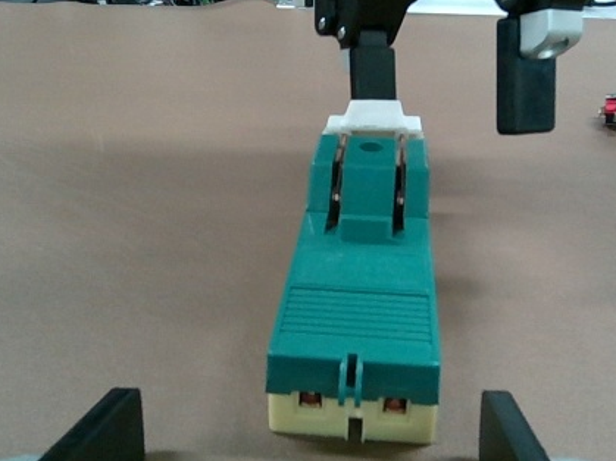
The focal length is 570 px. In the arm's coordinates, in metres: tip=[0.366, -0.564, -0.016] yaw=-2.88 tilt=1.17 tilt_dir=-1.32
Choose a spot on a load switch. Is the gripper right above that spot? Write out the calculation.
Load switch: at (357, 289)
Where the gripper would land: (312, 421)
Offset right in the picture ~ 0.013 m
Offset up in the picture ~ 0.017 m
Picture right, in the arm's axes = (cos(yaw), sin(yaw)) = (cos(-2.88), sin(-2.88)) = (-0.966, -0.259)
Picture up, in the arm's axes = (-sin(yaw), cos(yaw)) = (0.259, -0.966)
Move = offset right * picture right + offset up * picture up = 0.013 * (-0.966, -0.259) + 0.017 * (0.259, -0.966) = (-0.008, -0.020) m
Goal = tip + move = (0.366, -0.564) + (-0.008, -0.020) = (0.358, -0.584) m
Distance to move = sqrt((-0.008)**2 + (-0.020)**2) = 0.022 m
Lined up (within 0.02 m)? 0.022 >= 0.02, so no
